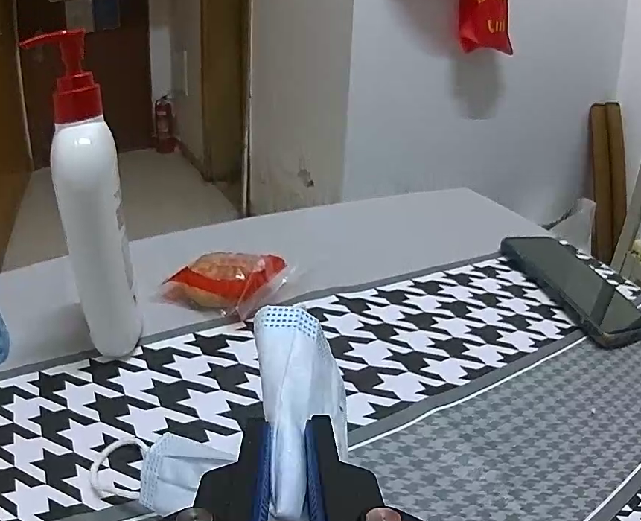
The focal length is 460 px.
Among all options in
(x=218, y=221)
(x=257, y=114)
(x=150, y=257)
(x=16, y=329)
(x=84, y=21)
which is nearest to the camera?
(x=16, y=329)

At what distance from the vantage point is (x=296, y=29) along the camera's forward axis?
147.3 centimetres

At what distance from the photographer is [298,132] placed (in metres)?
1.628

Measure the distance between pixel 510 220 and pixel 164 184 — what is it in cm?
263.8

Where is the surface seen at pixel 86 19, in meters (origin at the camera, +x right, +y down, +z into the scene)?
(-1.741, -1.931, 2.865)

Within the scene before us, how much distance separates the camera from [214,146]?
2.737m

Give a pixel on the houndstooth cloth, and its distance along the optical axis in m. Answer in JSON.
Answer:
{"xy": [430, 330], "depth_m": 0.316}

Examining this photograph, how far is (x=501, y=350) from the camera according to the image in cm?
30.0

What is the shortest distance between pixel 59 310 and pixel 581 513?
372 millimetres

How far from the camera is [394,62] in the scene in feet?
4.249

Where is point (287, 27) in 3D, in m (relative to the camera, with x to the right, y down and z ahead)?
(-0.104, -0.858, 1.522)

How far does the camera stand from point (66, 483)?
0.597 feet

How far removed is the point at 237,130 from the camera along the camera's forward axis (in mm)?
2708

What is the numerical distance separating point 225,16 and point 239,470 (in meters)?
2.758

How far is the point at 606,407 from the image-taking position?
0.251 meters

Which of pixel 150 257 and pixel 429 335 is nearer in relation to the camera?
pixel 429 335

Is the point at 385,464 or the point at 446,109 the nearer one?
the point at 385,464

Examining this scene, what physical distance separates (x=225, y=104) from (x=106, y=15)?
1489mm
